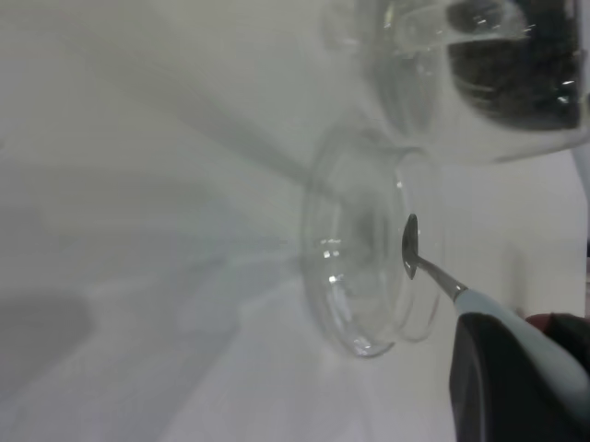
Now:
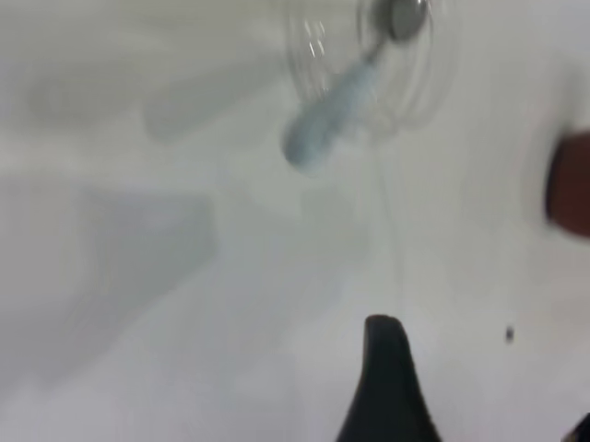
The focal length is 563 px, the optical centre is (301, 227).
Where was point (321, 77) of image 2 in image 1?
[334, 291]
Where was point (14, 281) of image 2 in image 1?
out of view
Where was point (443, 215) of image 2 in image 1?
[433, 421]
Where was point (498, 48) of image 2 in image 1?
[465, 249]
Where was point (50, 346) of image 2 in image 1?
out of view
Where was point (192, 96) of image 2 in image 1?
[222, 325]
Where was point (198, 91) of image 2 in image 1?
[228, 319]
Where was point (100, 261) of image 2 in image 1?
out of view
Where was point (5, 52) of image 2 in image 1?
[43, 301]
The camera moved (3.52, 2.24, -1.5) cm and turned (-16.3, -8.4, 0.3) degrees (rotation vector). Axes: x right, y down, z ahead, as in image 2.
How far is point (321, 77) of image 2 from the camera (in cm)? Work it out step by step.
Match in image 1: (334, 291)
Lens distortion: small
With the camera's turn undone = (334, 291) rotated by (16.3, 8.4, -0.3) degrees = (419, 129)
Parallax in x = 419 - 321 = 98 px
Pixels from centre = 419 - 301 = 118 px
Depth = (focal length × move right - pixels from centre × move ahead) / parallax = (563 × 3.52 - 118 × (-1.5)) / 98 = (1981.76 - (-177)) / 98 = 2158.76 / 98 = 22.0 cm
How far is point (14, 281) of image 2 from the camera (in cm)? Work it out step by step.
Match in image 1: out of view, so can't triangulate
Depth by eye ≈ 14.6 cm
